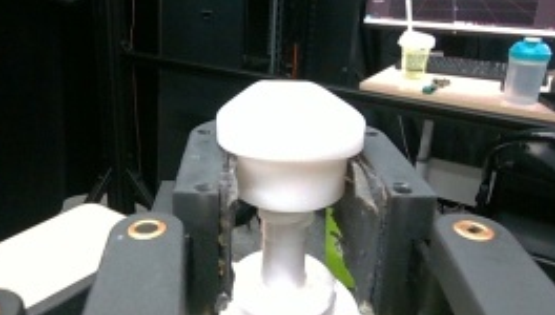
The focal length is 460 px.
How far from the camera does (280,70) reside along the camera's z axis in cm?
223.1

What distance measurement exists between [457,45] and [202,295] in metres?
1.67

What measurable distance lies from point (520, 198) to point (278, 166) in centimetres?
135.8

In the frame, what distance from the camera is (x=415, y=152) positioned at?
2.01 m

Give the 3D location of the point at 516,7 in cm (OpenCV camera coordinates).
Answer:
(71.5, -45.4, 139.6)

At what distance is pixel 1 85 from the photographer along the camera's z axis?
1.34m

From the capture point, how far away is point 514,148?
1097 mm

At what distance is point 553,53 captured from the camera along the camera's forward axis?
1512 millimetres

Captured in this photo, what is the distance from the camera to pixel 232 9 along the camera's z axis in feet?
5.23

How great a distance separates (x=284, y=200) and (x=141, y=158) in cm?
175.9

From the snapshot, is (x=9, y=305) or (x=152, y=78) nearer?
(x=9, y=305)

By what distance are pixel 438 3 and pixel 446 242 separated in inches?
62.20

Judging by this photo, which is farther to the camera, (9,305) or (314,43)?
(314,43)

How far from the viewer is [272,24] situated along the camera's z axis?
2144 mm

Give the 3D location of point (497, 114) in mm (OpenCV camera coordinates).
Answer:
(486, -98, 1044)

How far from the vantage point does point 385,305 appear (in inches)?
3.32

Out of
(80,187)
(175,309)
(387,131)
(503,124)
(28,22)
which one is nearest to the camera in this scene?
(175,309)

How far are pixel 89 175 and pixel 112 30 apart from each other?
611mm

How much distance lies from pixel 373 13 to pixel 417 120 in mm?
588

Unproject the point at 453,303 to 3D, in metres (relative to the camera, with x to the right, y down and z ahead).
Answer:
(0.024, 0.020, 0.066)

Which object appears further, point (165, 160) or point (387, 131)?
point (387, 131)

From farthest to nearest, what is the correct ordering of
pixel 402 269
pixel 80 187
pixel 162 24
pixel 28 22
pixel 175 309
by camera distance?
pixel 80 187 → pixel 162 24 → pixel 28 22 → pixel 402 269 → pixel 175 309

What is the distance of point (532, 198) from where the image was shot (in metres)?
1.27
